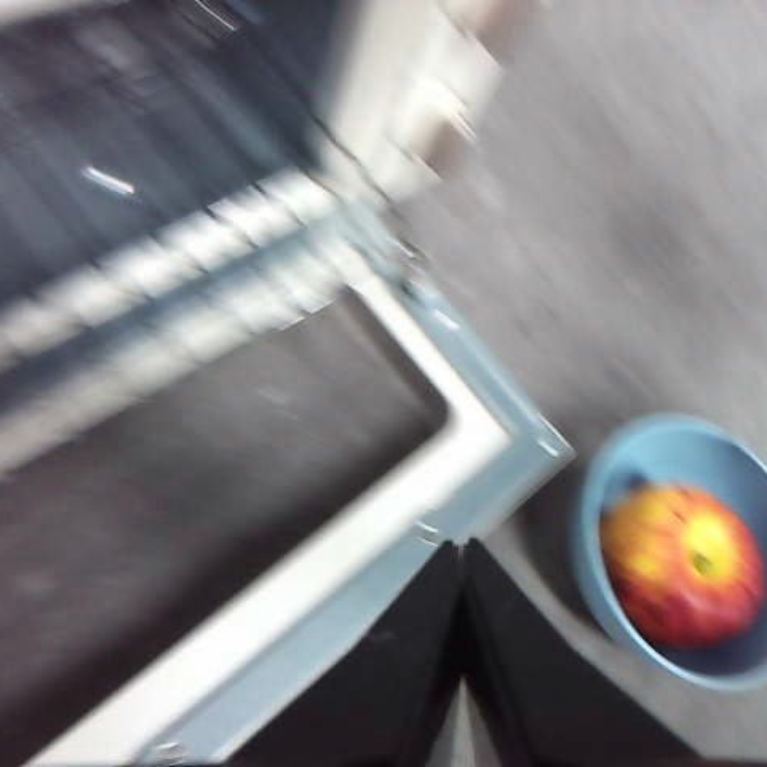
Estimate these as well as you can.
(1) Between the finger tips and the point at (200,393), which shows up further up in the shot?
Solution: The point at (200,393)
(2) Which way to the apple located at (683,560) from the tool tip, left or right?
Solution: Right
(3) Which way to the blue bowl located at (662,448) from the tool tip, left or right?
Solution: Right
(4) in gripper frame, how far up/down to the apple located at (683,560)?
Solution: 4.5 inches down
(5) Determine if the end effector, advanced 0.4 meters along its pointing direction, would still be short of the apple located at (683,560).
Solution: No
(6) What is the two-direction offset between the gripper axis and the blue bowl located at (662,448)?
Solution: 4.0 inches right; 3.5 inches down
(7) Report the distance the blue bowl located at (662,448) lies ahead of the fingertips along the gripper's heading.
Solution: 9.1 inches
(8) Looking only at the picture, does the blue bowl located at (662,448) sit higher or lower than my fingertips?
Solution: Higher
